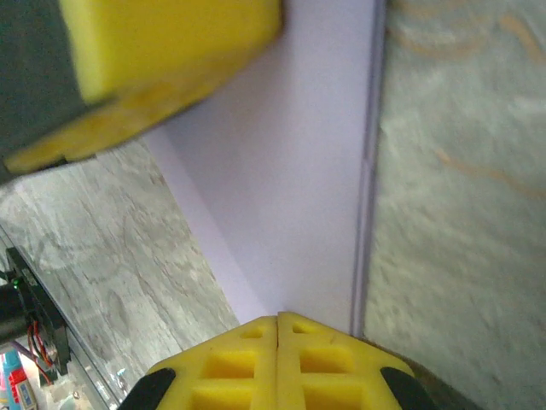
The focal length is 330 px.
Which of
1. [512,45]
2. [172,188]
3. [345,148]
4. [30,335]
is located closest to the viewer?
[512,45]

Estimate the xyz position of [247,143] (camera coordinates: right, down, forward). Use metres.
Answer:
(-0.007, -0.017, 0.089)

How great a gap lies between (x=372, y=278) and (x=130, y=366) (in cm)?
18.9

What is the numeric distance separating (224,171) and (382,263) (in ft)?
0.171

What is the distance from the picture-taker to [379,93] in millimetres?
63

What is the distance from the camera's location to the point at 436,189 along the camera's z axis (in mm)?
60

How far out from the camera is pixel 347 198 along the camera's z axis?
0.072 meters

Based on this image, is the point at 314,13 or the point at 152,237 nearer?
the point at 314,13

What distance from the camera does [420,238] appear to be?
0.064 meters

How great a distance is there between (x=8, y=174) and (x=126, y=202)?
3.55 inches

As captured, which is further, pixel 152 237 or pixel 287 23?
pixel 152 237

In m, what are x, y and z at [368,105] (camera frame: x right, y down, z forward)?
(0.018, -0.019, 0.064)

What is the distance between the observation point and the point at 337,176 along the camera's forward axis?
0.072 metres

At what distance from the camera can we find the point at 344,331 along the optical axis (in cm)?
8.0

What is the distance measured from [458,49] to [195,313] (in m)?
0.120

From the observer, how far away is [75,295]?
0.262 m

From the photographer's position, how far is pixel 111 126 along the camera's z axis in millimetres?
71
